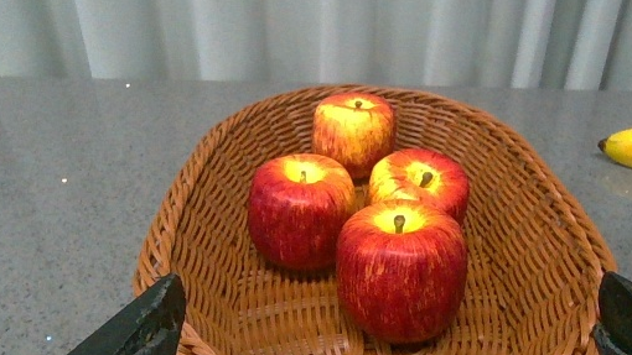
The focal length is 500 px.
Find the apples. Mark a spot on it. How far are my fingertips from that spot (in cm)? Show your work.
Where the fingertips would meet: pixel (382, 282), depth ≈ 10.2 cm
Apples: pixel (399, 269), depth ≈ 22.9 cm
Forward = object depth - fingertip depth = 22.9 - 10.2 = 12.7 cm
Right of the fingertips ≈ 1.9 cm
Down from the fingertips ≈ 2.1 cm
Straight-line distance = sqrt(forward^2 + right^2 + down^2) = sqrt(12.7^2 + 1.9^2 + 2.1^2) = 13.0 cm
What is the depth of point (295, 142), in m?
0.44
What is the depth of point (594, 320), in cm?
20.4
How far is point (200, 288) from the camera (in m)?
0.26
